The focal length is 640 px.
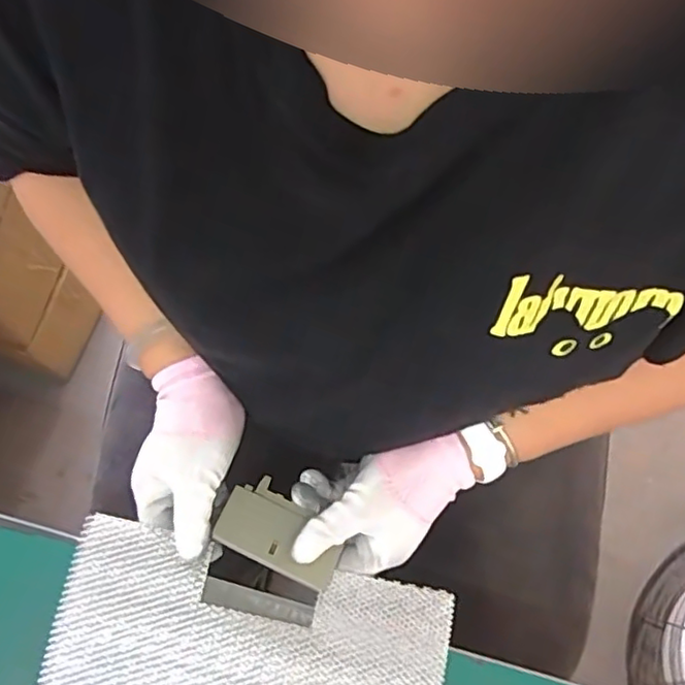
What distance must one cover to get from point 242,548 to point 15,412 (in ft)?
3.384

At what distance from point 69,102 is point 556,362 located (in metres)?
0.244

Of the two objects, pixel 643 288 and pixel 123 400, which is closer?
pixel 643 288

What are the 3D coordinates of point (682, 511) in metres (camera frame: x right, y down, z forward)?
(0.599, 0.310, 1.186)

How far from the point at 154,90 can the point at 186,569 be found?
0.989 feet

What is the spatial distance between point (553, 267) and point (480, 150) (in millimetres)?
59

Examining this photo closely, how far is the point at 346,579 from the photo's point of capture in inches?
16.56

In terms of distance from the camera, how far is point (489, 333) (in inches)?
11.55

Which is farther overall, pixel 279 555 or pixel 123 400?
pixel 123 400

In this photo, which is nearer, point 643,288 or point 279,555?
point 643,288

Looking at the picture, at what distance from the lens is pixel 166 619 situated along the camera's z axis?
1.314 ft

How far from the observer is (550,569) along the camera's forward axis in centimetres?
59.6

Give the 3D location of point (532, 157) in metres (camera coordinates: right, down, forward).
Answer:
(0.066, -0.064, 0.242)

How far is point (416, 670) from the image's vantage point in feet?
1.292

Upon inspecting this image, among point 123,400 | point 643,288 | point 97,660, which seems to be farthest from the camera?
point 123,400

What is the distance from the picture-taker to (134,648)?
392 millimetres

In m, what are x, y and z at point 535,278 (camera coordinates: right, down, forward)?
(0.077, -0.024, 0.274)

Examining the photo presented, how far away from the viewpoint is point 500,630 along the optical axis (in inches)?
22.81

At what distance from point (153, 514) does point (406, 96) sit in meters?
0.307

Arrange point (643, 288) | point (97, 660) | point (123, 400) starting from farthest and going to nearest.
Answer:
point (123, 400), point (97, 660), point (643, 288)

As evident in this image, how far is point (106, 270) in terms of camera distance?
42.4 cm

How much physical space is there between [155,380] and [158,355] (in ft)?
0.059

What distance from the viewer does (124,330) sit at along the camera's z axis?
43.0cm
